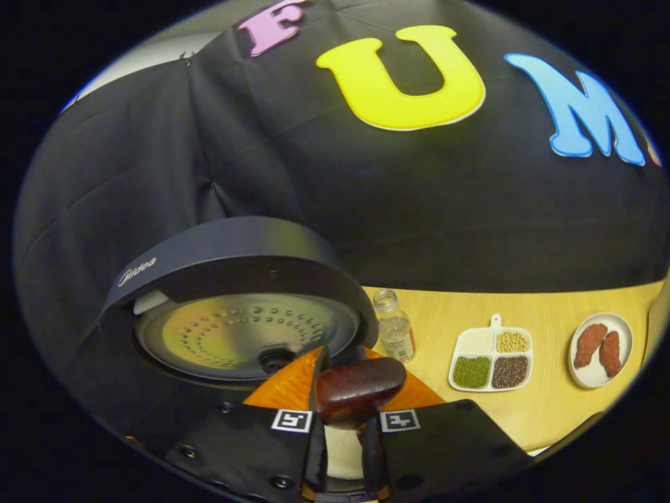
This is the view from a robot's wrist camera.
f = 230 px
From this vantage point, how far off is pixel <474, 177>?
35.5 centimeters.
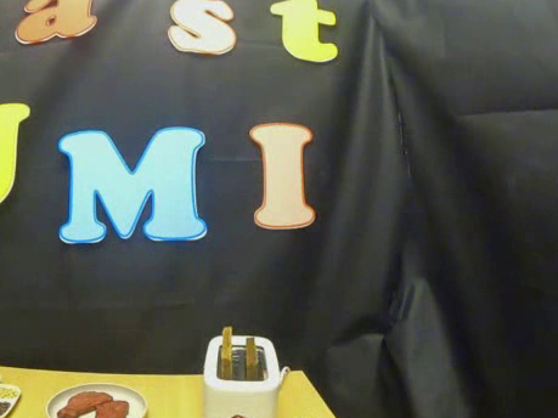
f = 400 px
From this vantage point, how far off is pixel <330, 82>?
116.6 centimeters.
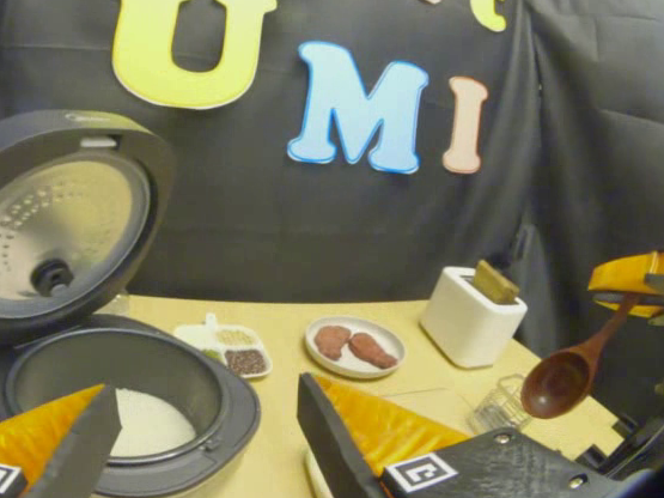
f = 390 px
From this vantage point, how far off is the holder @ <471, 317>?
77.8 centimeters.
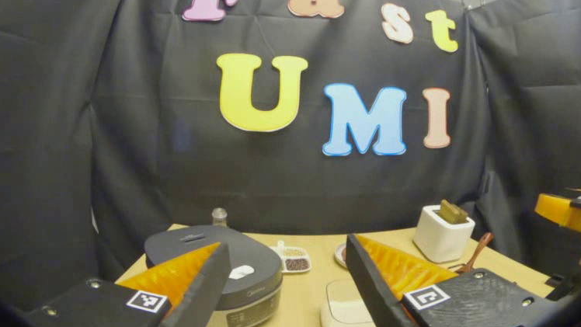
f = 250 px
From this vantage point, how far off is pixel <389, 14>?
88.5 centimeters.
